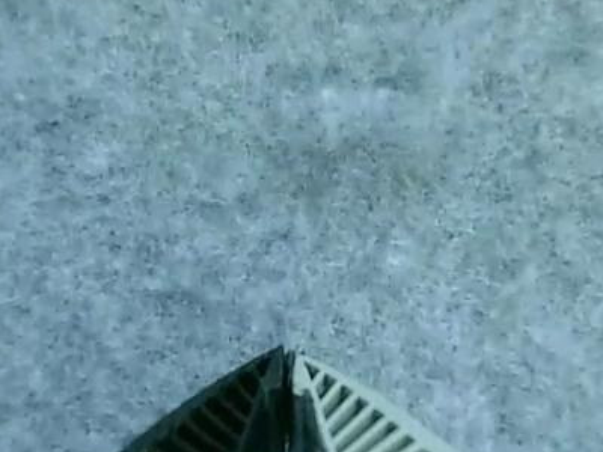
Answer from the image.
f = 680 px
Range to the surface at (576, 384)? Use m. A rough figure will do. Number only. 0.13
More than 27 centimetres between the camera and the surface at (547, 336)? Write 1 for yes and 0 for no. 0
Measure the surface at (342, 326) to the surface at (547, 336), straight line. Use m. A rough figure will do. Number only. 0.04
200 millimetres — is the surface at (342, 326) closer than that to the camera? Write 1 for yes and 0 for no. 1
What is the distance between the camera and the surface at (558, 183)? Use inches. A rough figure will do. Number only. 5
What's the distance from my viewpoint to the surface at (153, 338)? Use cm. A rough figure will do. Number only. 13
